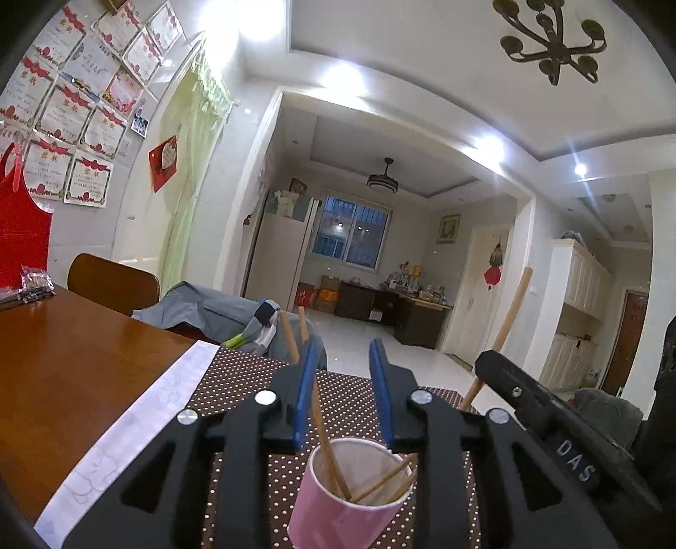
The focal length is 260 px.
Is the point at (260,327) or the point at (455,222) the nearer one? point at (260,327)
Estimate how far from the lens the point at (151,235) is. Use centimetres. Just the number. 149
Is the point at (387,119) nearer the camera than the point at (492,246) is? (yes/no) yes
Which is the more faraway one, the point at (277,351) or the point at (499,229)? point at (499,229)
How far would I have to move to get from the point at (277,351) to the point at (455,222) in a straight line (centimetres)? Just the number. 384
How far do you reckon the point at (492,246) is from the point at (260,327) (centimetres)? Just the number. 324
